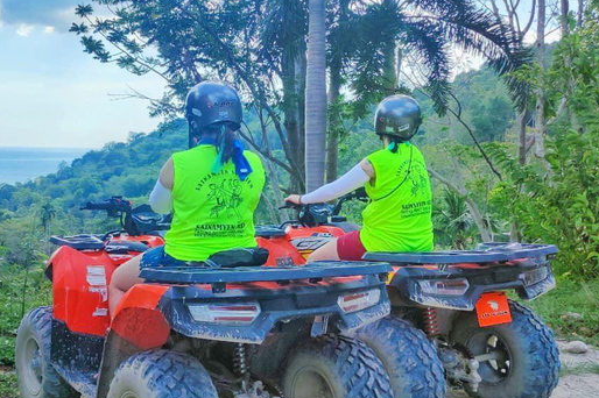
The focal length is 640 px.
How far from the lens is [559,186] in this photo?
9.34m

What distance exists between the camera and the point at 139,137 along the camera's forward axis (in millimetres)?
32956

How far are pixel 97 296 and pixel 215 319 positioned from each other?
1.48 metres

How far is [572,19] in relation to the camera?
15.6 meters

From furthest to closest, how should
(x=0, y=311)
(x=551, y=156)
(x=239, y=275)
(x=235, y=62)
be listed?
1. (x=235, y=62)
2. (x=551, y=156)
3. (x=0, y=311)
4. (x=239, y=275)

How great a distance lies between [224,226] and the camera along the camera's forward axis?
3.62 m

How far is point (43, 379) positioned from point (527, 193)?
7.81m

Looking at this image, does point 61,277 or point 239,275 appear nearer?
point 239,275

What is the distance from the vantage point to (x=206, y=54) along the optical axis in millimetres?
16313

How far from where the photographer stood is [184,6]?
52.4 feet

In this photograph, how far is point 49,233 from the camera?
27.0 meters

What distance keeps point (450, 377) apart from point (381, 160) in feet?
5.29

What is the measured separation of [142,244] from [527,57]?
11068 millimetres

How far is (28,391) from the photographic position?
453 cm

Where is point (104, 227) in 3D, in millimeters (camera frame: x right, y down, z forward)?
(-7795, 1150, 25081)

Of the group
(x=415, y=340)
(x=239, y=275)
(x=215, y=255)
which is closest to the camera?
(x=239, y=275)

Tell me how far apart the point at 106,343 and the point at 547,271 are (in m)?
3.05

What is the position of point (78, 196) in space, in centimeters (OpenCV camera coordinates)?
(-1117, -13, 3156)

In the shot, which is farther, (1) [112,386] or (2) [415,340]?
(2) [415,340]

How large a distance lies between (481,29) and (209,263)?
11.7 meters

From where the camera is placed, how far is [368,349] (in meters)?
3.48

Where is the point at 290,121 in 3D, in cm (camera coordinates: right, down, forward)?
(-23, -202, 1658)
